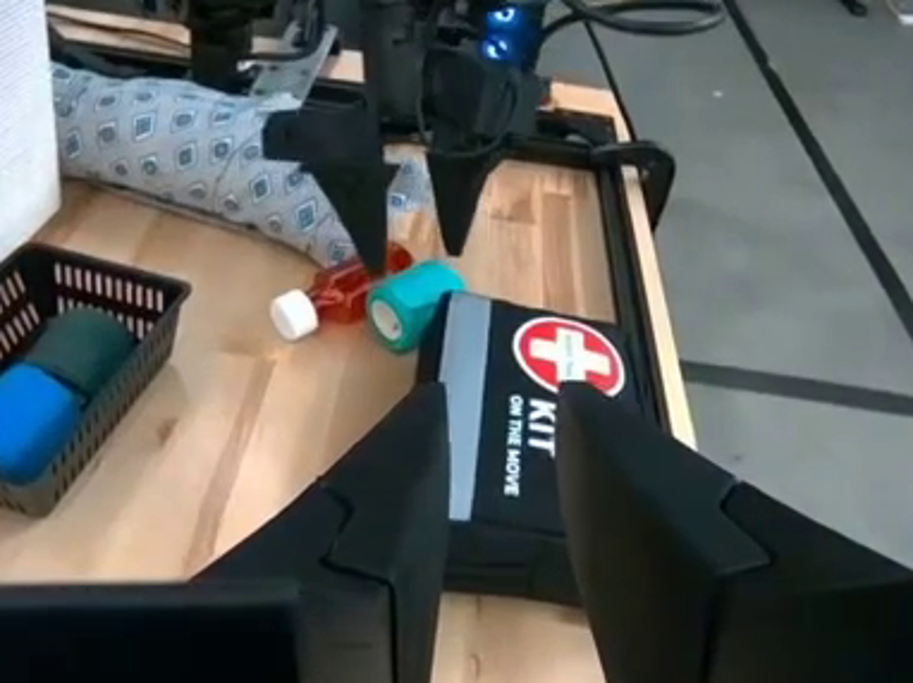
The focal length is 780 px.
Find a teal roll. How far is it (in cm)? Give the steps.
Location: (405, 299)
Edges: (378, 336), (439, 263)
Size in the image = sqrt((439 - 378)**2 + (336 - 263)**2) = 95 px
Real size ~ 6.3 cm
Distance = focal length * real size / size in the image = 780 * 6.3 / 95 = 51.7 cm
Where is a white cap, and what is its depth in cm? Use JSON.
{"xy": [292, 311], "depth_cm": 49.9}
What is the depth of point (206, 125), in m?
0.56
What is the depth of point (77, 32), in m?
0.81
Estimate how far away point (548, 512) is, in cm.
36.2
